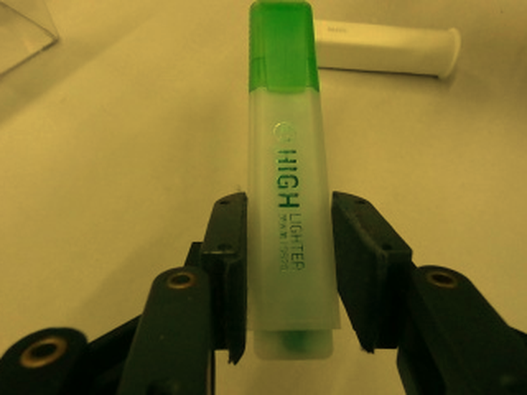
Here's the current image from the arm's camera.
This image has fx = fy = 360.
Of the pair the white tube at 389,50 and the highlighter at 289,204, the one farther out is the white tube.
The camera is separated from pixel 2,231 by 0.147m.
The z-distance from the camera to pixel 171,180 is 0.166m.
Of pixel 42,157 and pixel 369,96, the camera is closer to pixel 42,157.
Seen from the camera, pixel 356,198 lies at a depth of 0.093m.
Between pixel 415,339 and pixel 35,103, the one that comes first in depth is pixel 415,339.
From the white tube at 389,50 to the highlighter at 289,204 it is 0.152m.
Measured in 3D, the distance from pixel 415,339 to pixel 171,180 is 0.128m.
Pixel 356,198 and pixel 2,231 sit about 0.144m from each other.
